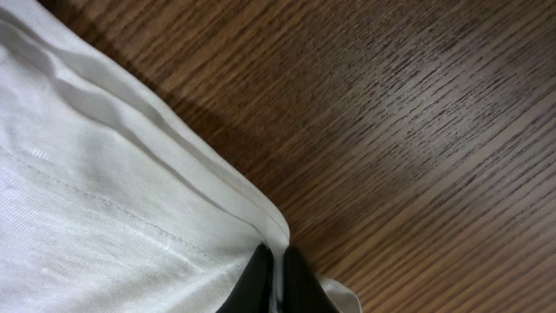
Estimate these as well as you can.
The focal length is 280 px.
Check whether the distance from the camera to the point at 28,254 exceeds 1.6 inches. Yes or no? Answer: yes
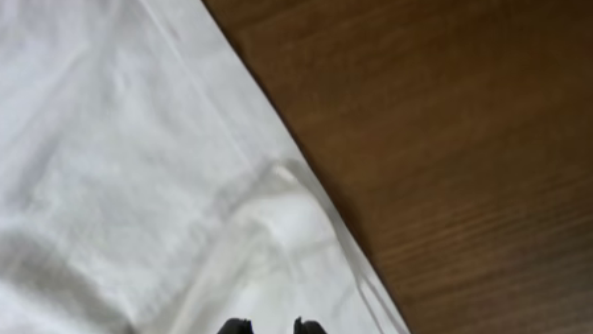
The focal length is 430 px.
Check whether the distance from the camera to the point at 5,174 exceeds 20 inches. Yes or no? Answer: no
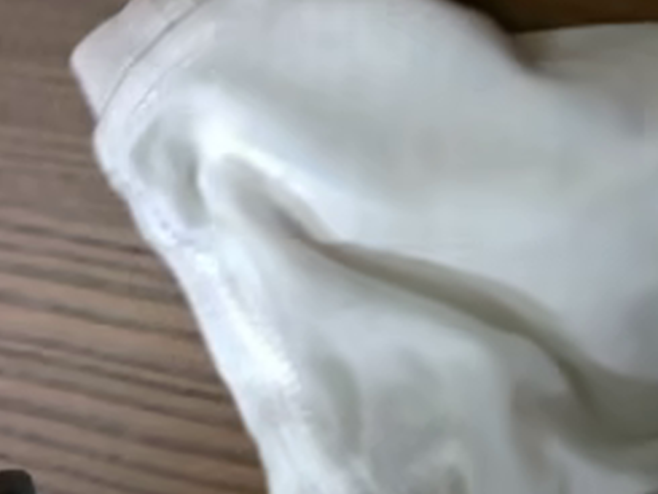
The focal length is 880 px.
Check whether the distance from the camera to the point at 229,366 exceeds 2.7 inches. Yes or no? Answer: yes
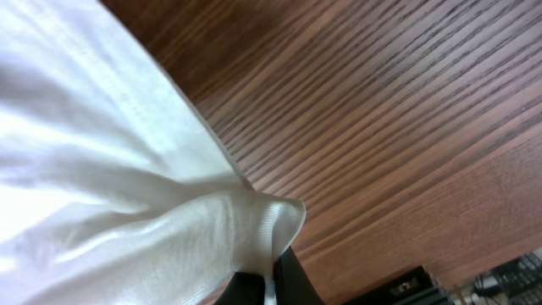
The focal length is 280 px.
Check whether the distance from the camera to the point at 124,72 exceeds 2 inches. Yes or no? Answer: yes
